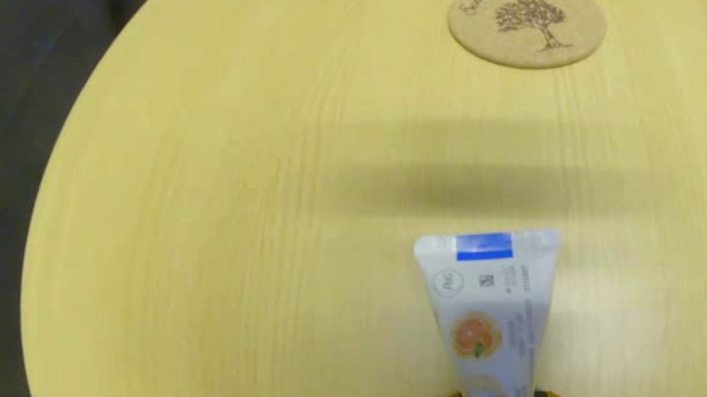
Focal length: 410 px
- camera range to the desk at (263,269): 18.6 centimeters
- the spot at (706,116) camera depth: 14.7 centimeters
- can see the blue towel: No
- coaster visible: Yes
